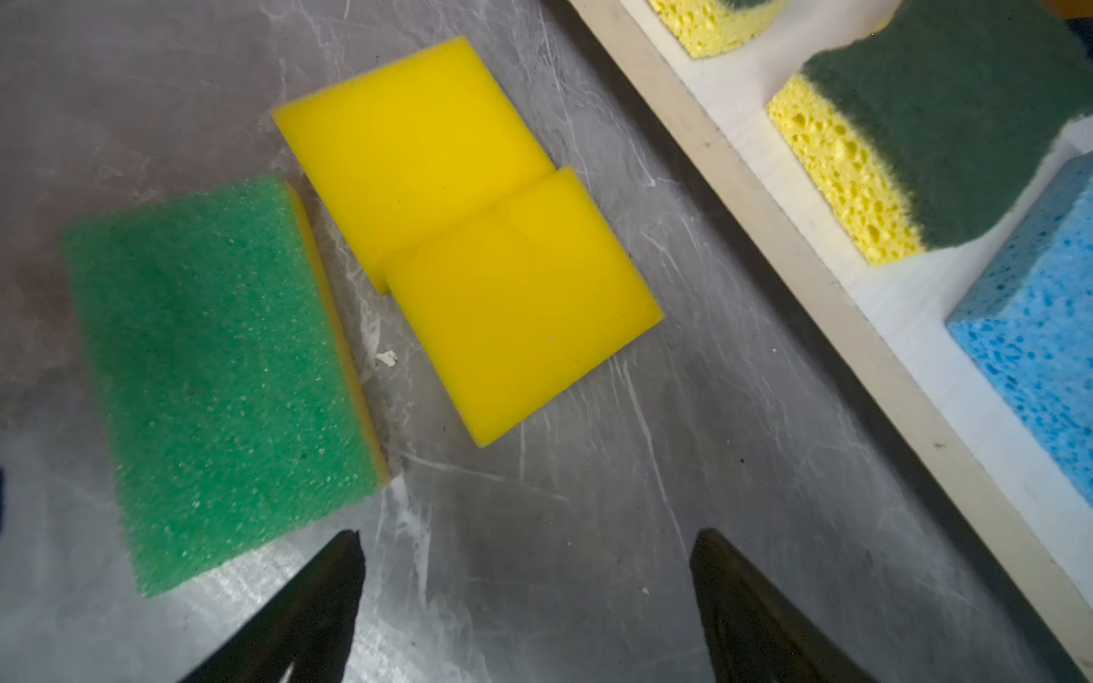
[request] If a horizontal line sweeps up the photo from its bottom edge, which would it touch first, the green-topped sponge at 245,444 or the plain yellow sponge at 521,295?
[reply] the green-topped sponge
[request] In top-left-origin pixel coordinates, would checking whether the y of the green-topped sponge at 245,444 exceeds the y of the plain yellow sponge at 521,295 return true?
[reply] yes
[request] To spot the green-topped sponge at 245,444 near the end of an edge-to-edge sweep of the photo, should the sweep begin at the right or left edge?
[reply] right
[request] Suppose an object were set at the exact midpoint of the green-topped sponge at 245,444 and the plain yellow sponge at 521,295. Would it show up right of the green-topped sponge at 245,444 in the image?
[reply] yes
